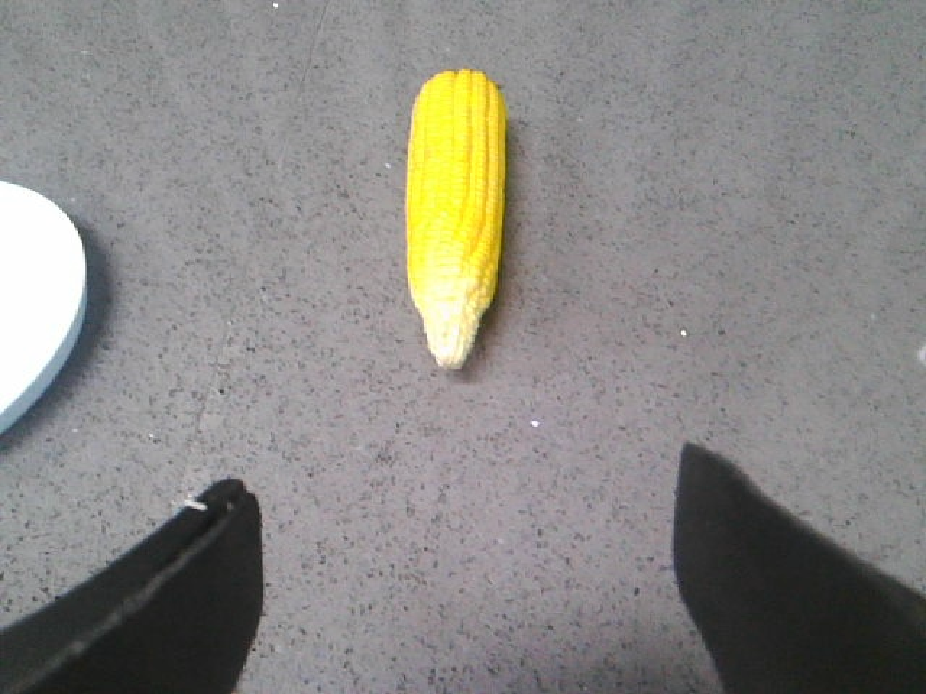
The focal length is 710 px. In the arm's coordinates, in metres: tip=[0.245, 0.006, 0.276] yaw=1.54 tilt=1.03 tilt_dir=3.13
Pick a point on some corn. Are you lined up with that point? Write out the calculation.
Corn: pixel (455, 195)
Going straight down, the gripper lands: below the picture
Error right in the picture ≈ -0.010 m
Error up in the picture ≈ 0.211 m
Picture right, in the arm's axes = (cos(yaw), sin(yaw)) = (cos(1.54), sin(1.54)) = (0.031, 1.000)
Picture up, in the arm's axes = (-sin(yaw), cos(yaw)) = (-1.000, 0.031)
Move = error right * picture right + error up * picture up = -0.010 * (0.031, 1.000) + 0.211 * (-1.000, 0.031) = (-0.211, -0.003) m
Target = tip + move = (0.245, 0.006) + (-0.211, -0.003) = (0.034, 0.003) m
Distance to move = sqrt((-0.211)^2 + (-0.003)^2) = 0.211 m
Lined up (within 0.02 m)? 0.211 >= 0.02, so no
